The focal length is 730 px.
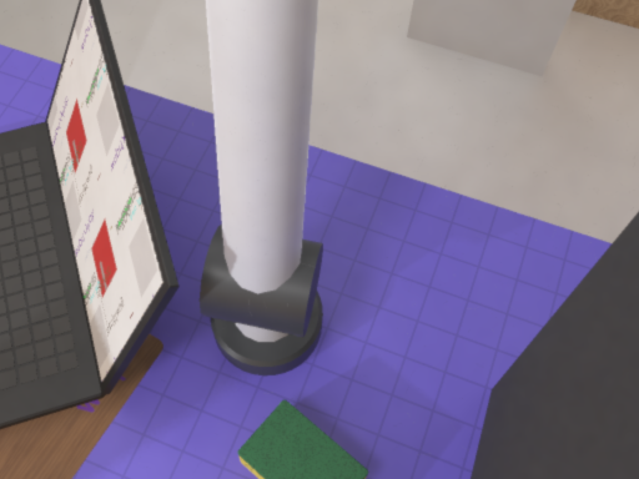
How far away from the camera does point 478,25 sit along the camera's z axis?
1.955 metres

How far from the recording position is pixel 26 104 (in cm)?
83.3

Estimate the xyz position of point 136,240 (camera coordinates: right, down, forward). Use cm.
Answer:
(-14.5, 0.0, 57.5)

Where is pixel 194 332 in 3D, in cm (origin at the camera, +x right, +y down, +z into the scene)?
(-12.3, 9.1, 70.9)

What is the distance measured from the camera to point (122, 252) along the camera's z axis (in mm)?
603

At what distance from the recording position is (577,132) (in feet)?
6.382

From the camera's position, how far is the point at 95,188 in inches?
25.99

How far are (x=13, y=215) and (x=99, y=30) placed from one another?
23.0 cm

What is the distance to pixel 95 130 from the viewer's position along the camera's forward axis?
65.5cm

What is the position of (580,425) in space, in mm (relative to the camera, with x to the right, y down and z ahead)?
(133, 95, 377)

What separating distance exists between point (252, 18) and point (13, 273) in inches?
18.12

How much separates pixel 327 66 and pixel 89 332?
1474 mm

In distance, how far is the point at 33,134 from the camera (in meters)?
0.798

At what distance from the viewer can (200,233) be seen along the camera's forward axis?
2.492 feet

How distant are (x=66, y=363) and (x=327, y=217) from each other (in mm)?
298

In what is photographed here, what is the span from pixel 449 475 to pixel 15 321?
1.416 feet

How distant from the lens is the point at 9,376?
66.9cm
